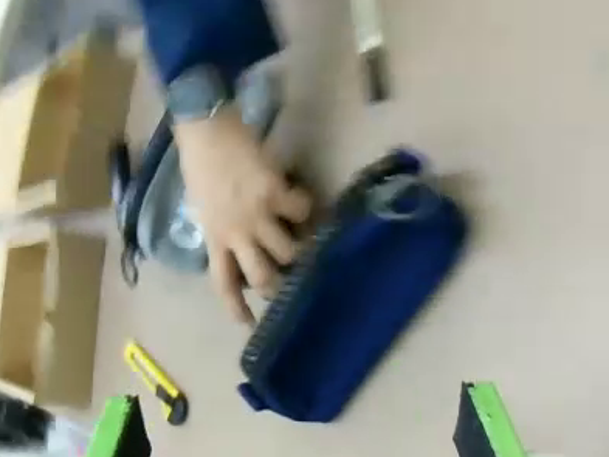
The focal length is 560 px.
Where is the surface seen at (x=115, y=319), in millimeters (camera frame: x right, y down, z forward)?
(-249, 120, 708)

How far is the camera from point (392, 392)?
16.36 inches

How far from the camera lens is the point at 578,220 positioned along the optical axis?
13.71 inches

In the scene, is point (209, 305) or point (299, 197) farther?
point (209, 305)

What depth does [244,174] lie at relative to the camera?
0.447m

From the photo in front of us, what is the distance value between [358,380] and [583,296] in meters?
0.181

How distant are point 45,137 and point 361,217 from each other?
0.727m

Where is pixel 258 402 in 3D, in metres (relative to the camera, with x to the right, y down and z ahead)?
(-0.035, 0.134, 0.421)

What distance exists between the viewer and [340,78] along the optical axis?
52.4cm

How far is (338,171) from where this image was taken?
1.642 feet

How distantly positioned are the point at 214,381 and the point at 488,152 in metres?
0.344

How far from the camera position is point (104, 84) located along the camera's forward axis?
2.558 feet

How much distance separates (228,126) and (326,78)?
131 millimetres

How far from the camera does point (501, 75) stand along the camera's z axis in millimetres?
410

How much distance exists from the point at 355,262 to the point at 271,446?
0.215 metres

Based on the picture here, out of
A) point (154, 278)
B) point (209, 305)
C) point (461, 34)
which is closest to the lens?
point (461, 34)

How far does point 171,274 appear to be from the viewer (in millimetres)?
641

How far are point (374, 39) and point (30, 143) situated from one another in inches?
25.10

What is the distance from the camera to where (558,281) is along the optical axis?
350 mm

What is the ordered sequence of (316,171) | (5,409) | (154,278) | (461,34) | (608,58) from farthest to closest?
(5,409), (154,278), (316,171), (461,34), (608,58)

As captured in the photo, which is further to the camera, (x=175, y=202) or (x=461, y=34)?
(x=175, y=202)

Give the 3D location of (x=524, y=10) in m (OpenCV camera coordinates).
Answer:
(0.176, -0.174, 0.404)

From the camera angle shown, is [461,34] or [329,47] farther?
[329,47]
